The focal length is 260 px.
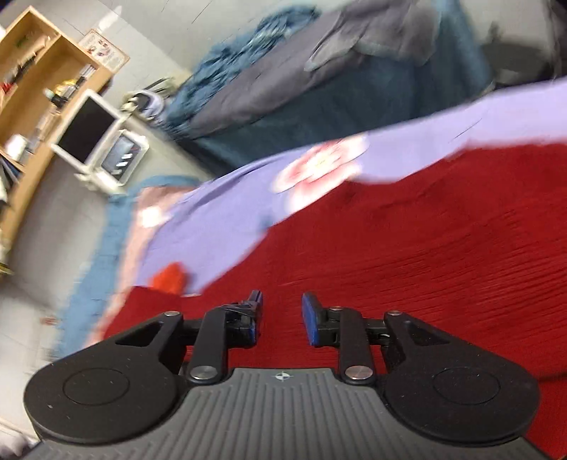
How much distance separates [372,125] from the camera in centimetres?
75.8

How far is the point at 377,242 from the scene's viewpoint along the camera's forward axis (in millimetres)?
268

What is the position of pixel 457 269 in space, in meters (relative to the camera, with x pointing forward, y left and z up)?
(0.180, -0.137, -0.028)

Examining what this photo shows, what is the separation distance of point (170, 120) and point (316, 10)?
3.470ft

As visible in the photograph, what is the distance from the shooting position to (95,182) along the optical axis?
3.327ft

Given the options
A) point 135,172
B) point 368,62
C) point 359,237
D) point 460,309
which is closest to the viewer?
point 460,309

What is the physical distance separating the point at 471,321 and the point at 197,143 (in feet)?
5.235

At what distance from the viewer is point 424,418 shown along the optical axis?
3.8 cm

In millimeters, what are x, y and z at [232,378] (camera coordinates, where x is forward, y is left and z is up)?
(55, 13, -34)

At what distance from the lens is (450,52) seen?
488 millimetres

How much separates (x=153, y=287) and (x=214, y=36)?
6.451 feet

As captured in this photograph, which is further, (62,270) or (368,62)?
(62,270)

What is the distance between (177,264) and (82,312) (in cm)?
54.6

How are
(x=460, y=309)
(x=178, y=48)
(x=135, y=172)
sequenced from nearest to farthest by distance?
(x=460, y=309) → (x=135, y=172) → (x=178, y=48)

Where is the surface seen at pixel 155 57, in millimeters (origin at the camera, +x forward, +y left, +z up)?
(1893, 1267, 1707)

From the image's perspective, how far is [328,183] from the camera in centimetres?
38.8

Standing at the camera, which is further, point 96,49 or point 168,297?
point 96,49

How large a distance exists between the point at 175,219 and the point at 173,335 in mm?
659

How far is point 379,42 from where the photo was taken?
48.8 centimetres

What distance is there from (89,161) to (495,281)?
151.7 centimetres

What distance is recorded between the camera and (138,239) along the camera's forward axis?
73.3 centimetres

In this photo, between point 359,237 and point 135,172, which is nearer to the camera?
point 359,237

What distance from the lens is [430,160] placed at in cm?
28.1
